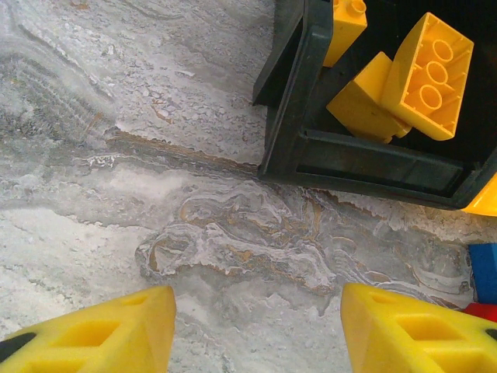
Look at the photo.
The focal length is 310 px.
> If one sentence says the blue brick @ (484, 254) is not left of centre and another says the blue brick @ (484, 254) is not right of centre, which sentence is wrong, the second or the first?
the second
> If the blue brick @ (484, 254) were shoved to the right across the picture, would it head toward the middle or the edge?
the edge
